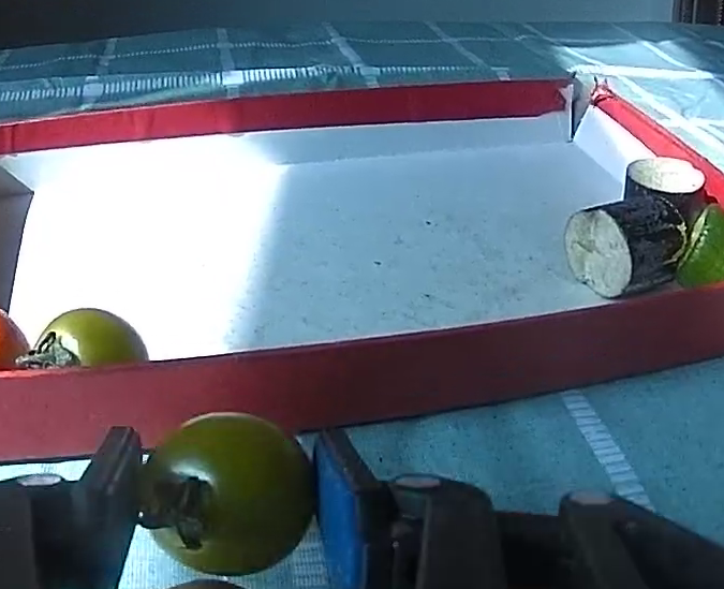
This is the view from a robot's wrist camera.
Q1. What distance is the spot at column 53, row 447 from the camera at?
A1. 20.3 cm

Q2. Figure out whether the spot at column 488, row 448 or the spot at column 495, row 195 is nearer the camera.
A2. the spot at column 488, row 448

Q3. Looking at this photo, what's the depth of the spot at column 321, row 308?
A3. 27.9 cm

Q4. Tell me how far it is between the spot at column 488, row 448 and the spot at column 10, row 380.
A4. 13.1 cm

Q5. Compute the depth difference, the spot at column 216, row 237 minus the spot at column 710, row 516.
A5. 11.8 cm

